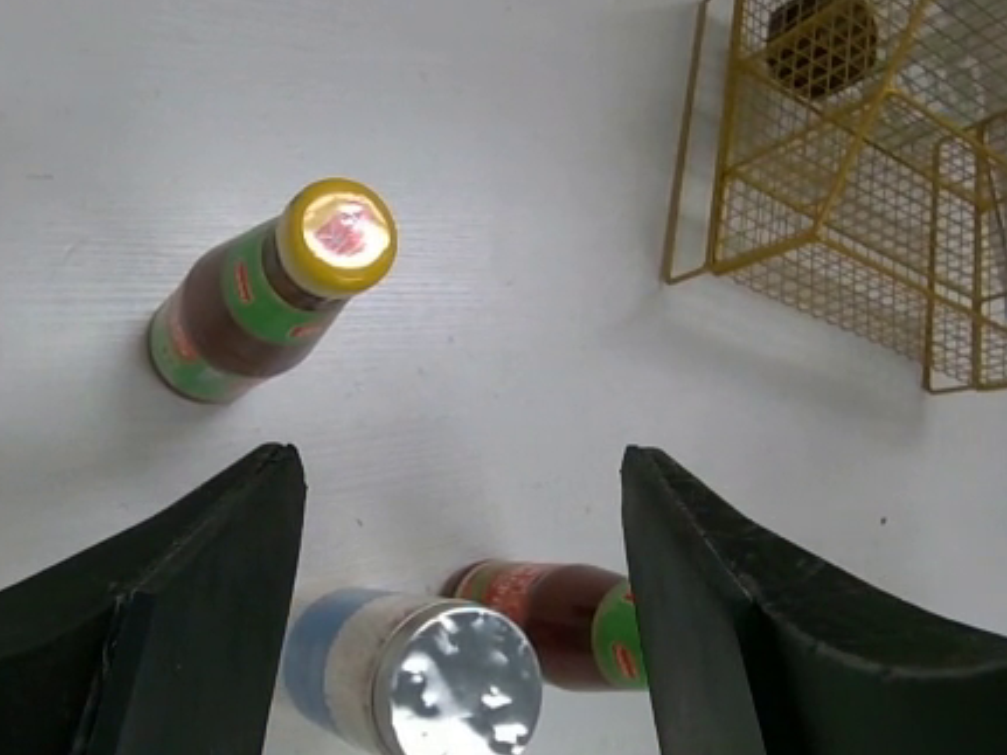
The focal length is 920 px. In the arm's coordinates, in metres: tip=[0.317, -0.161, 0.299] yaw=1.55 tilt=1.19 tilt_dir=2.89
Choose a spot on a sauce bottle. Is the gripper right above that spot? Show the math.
Sauce bottle: pixel (253, 305)
Where the gripper would land: (159, 540)
Offset right in the picture ≈ 0.000 m
Offset up in the picture ≈ 0.066 m
Picture right, in the arm's axes = (cos(yaw), sin(yaw)) = (cos(1.55), sin(1.55)) = (0.021, 1.000)
Picture up, in the arm's axes = (-sin(yaw), cos(yaw)) = (-1.000, 0.021)
Move = offset right × picture right + offset up × picture up = 0.000 × (0.021, 1.000) + 0.066 × (-1.000, 0.021) = (-0.066, 0.001) m
Goal = tip + move = (0.317, -0.161) + (-0.066, 0.001) = (0.251, -0.160) m
Length of the move = √((-0.066)² + 0.001²) = 0.066 m
Lined up (within 0.02 m)? 0.066 ≥ 0.02, so no
